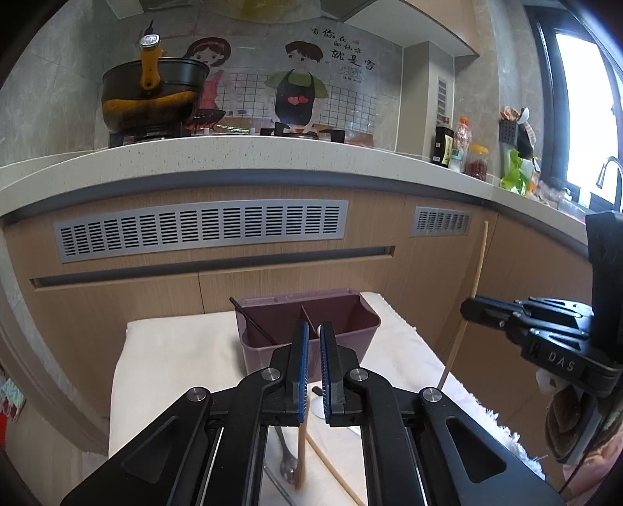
> The spot at pixel (x=393, y=279) farther than the wooden spoon at (x=301, y=455) by? (in cm)
Looks like 38.7 centimetres.
> How far does the camera sit from the spot at pixel (x=411, y=241)? (in cm)
I'd estimate 57.3 centimetres.
> Say which is more distant from the camera: the spot at pixel (x=346, y=257) or the spot at pixel (x=161, y=389).
The spot at pixel (x=346, y=257), I'd say.
> What depth does the camera see the spot at pixel (x=469, y=235) at? (in cm)
I'd say 67.9 centimetres.
> How far is the spot at pixel (x=405, y=68) from where the picture was taken? (in cm)
About 84.0 centimetres.
> How far back from the lens is the spot at pixel (x=342, y=216)? (in cm)
Its depth is about 46.6 centimetres.
> In three-dimensional space, how far apart are the wooden spoon at (x=301, y=455) and the spot at pixel (x=469, y=235)? (in cm)
The distance is about 78.1 centimetres.
> I need the actual distance from the spot at pixel (x=346, y=257) to the spot at pixel (x=161, y=389), not the on-screen one. (in cm)
Estimated: 44.6 centimetres.
